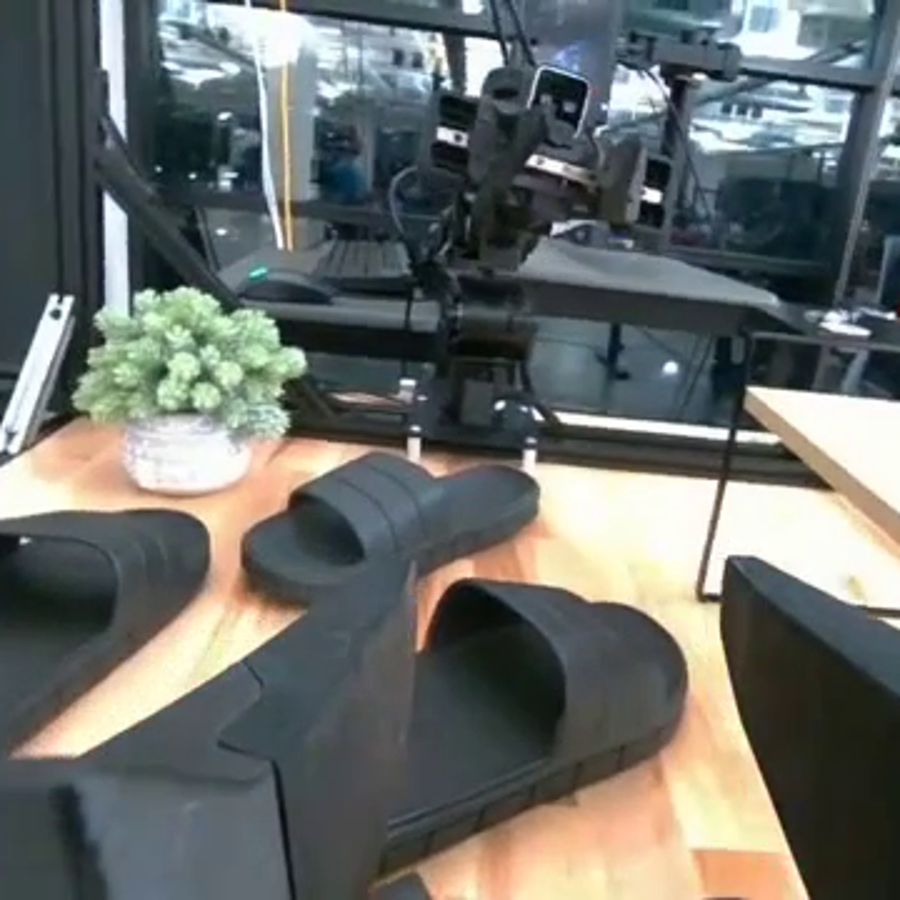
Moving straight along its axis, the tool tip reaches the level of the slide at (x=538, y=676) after twenty-two centimetres.
